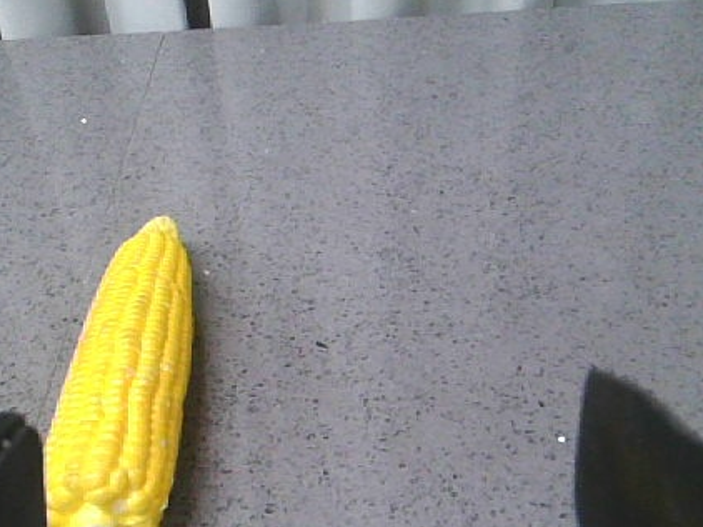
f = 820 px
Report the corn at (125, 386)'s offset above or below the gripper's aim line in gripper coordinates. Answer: 9cm down
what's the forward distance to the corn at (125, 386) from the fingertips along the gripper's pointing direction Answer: 17cm
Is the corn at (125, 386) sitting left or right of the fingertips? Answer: left
